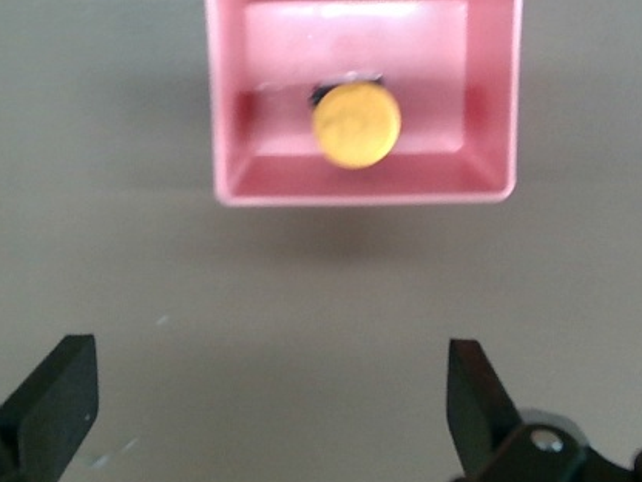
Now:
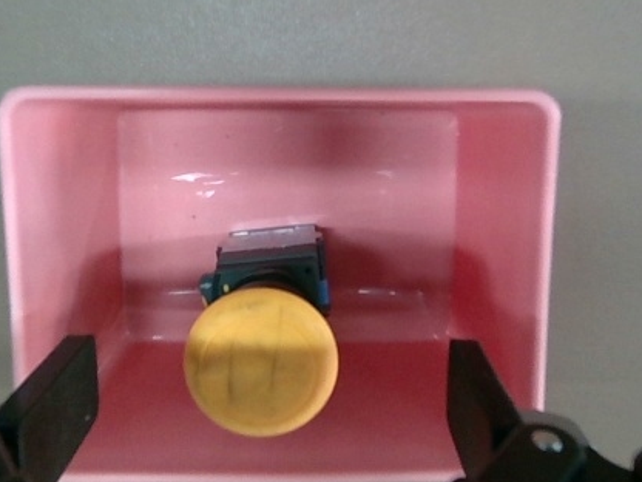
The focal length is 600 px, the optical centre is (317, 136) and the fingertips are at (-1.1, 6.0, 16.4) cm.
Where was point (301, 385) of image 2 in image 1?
[379, 134]
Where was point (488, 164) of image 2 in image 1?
[483, 28]
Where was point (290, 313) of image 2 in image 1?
[372, 95]
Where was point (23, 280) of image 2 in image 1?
[220, 90]
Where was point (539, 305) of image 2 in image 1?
[511, 108]
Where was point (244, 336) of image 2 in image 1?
[348, 106]
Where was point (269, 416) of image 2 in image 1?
[360, 152]
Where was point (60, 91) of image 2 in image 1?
out of view
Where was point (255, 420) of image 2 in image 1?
[352, 155]
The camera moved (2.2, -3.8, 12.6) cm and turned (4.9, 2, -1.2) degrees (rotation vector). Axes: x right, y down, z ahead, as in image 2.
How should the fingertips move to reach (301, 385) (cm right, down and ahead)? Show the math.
Match in image 1: (379, 134)
Lens distortion: small
With the camera's turn undone = (379, 134) rotated by (-4.9, -2, 1.2) degrees = (358, 186)
Shift in y = 186 - 385 = -199 px
Pixels from centre = 186 - 136 = 50 px
Depth = (focal length * move down - pixels from centre * move ahead) / shift = (600 * (-3.8) - 50 * 12.6) / (-199) = (-2280 - 630) / (-199) = -2910 / (-199) = 14.6 cm
Right of the camera = (x - centre x) * depth / focal length = (301 - 317) * 14.6 / 600 = -0.4 cm
Down from the camera = (y - centre y) * depth / focal length = (385 - 136) * 14.6 / 600 = 6.1 cm
Offset = (right, down, depth) - fingertips = (-0.4, 6.1, 14.6) - (-1.1, 6.0, 16.4) = (0.7, 0.1, -1.8) cm
If I closed now, would that point be between the fingertips? yes
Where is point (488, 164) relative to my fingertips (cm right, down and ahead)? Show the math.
Match in image 1: (483, 28)
Lens distortion: small
With the camera's turn undone = (483, 28) rotated by (-4.9, -2, 1.2) degrees = (461, 84)
Shift in y = 84 - 164 = -80 px
Pixels from centre = 84 - 136 = -52 px
Depth = (focal length * move down - pixels from centre * move ahead) / shift = (600 * (-3.8) - (-52) * 12.6) / (-80) = (-2280 - (-655.2)) / (-80) = -1624.8 / (-80) = 20.3 cm
Right of the camera = (x - centre x) * depth / focal length = (488 - 317) * 20.3 / 600 = 5.8 cm
Down from the camera = (y - centre y) * depth / focal length = (164 - 136) * 20.3 / 600 = 0.9 cm
Offset = (right, down, depth) - fingertips = (5.8, 0.9, 20.3) - (-1.1, 6.0, 16.4) = (6.9, -5.1, 3.9) cm
If I closed now, would that point be between the fingertips? no
